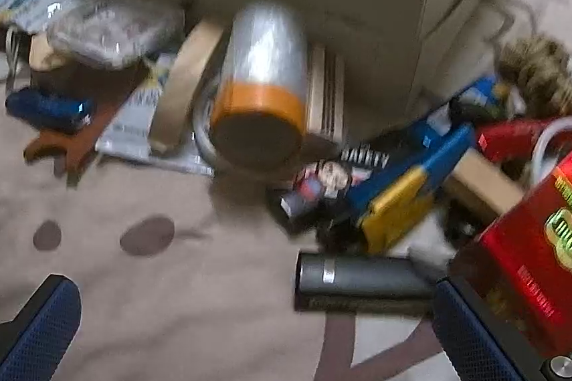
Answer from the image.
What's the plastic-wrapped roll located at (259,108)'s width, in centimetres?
I'd say 3.8 cm.
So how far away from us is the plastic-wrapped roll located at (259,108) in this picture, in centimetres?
Close to 16.1 cm.
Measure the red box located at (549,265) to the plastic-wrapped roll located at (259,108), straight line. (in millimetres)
~124 mm
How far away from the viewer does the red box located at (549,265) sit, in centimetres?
11.1 cm.
